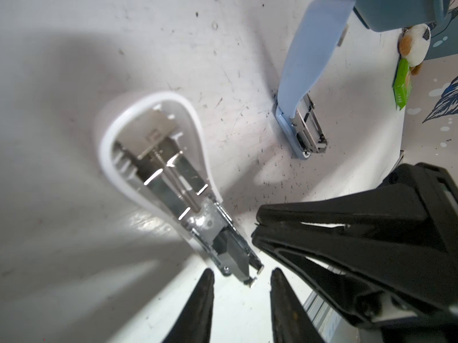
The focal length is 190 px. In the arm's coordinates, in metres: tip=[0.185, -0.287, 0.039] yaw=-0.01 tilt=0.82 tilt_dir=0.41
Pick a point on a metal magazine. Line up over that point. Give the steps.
Metal magazine: at (229, 252)
Going straight down, the gripper lands at: (229, 270)
Offset right in the picture ≈ 0.000 m
Offset up in the picture ≈ 0.010 m
Picture right, in the arm's axes = (cos(yaw), sin(yaw)) = (cos(-0.01), sin(-0.01)) = (1.000, -0.010)
Picture up, in the arm's axes = (-sin(yaw), cos(yaw)) = (0.010, 1.000)
Move = offset right × picture right + offset up × picture up = 0.000 × (1.000, -0.010) + 0.010 × (0.010, 1.000) = (0.000, 0.010) m
Target = tip + move = (0.185, -0.287) + (0.000, 0.010) = (0.185, -0.277) m
Distance to move = √(0.000² + 0.010²) = 0.010 m
Already lined up (within 0.02 m)? 0.010 < 0.02, so yes
